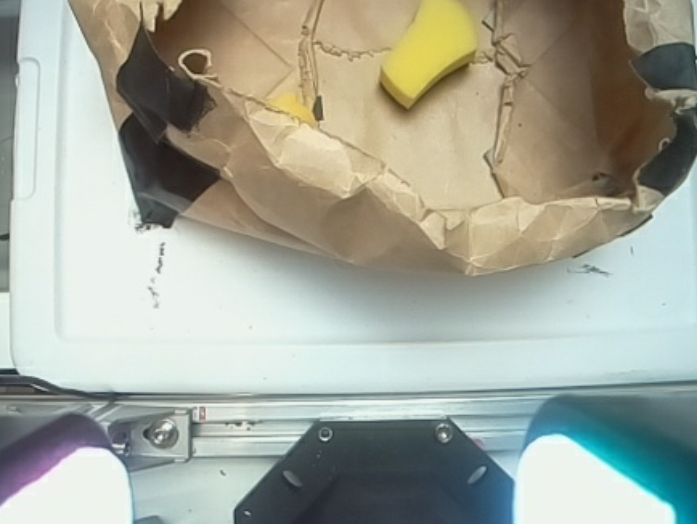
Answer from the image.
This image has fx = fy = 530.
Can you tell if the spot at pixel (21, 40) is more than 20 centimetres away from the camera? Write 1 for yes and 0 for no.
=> 1
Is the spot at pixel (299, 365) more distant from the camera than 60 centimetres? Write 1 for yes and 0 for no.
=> 0
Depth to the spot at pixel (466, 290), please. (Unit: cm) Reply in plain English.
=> The image puts the spot at pixel (466, 290) at a depth of 28.4 centimetres.
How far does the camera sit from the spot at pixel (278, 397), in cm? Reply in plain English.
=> Relative to the camera, the spot at pixel (278, 397) sits at a depth of 27.7 centimetres.
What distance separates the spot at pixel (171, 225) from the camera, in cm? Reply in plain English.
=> The distance between the lens and the spot at pixel (171, 225) is 27.9 centimetres.
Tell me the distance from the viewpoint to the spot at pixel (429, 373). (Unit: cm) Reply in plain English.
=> The distance from the camera to the spot at pixel (429, 373) is 27.9 centimetres.
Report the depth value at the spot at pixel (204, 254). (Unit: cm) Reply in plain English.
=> The scene depth at the spot at pixel (204, 254) is 27.9 centimetres.
